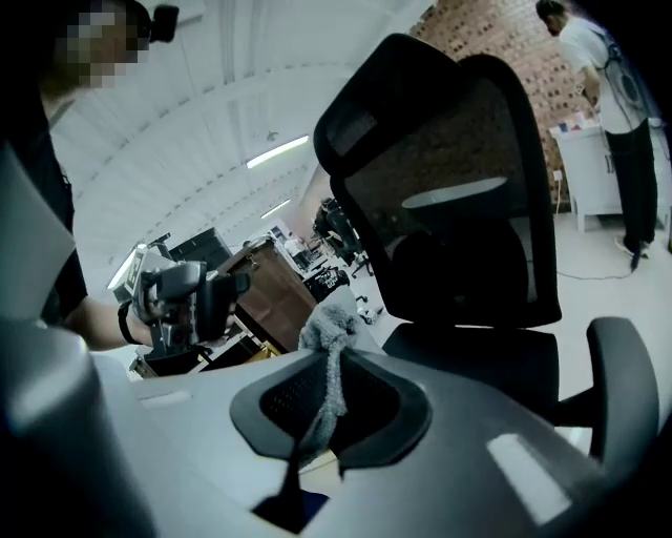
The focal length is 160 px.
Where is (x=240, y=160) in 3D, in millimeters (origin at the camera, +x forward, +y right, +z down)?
(2243, -1716, -1938)

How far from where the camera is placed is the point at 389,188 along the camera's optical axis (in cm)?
33.8

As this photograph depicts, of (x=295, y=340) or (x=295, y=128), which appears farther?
(x=295, y=128)

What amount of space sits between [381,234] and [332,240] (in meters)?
2.03

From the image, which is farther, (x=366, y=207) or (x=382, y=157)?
(x=366, y=207)

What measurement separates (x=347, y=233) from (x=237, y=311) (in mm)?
1853

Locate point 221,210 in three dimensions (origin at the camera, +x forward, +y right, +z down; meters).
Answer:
(3.233, -2.832, -1.426)

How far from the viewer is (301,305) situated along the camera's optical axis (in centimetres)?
73.4

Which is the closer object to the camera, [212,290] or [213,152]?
[212,290]

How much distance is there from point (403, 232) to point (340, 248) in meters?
2.09

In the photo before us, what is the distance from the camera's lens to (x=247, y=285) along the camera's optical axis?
0.643 ft

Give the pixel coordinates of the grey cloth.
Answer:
(328, 334)

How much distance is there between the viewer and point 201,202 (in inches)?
95.30

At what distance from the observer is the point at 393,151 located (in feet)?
0.93

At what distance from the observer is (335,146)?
1.073ft

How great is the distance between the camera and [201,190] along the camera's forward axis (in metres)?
2.16

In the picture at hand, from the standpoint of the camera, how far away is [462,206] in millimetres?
238

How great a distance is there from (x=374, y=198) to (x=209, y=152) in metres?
2.75
